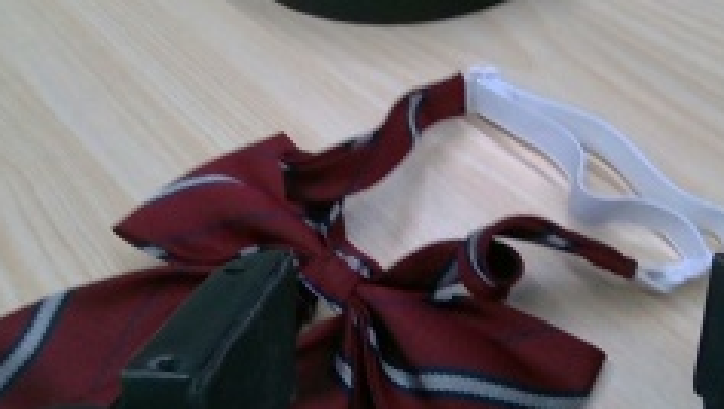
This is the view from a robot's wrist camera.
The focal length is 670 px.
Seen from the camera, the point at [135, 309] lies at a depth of 7.0 inches.
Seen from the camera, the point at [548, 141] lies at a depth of 7.9 inches.
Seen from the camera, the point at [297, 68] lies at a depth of 9.6 inches.
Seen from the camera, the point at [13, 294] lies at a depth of 7.7 inches.
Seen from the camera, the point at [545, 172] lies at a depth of 7.8 inches.
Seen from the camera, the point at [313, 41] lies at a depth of 10.0 inches.
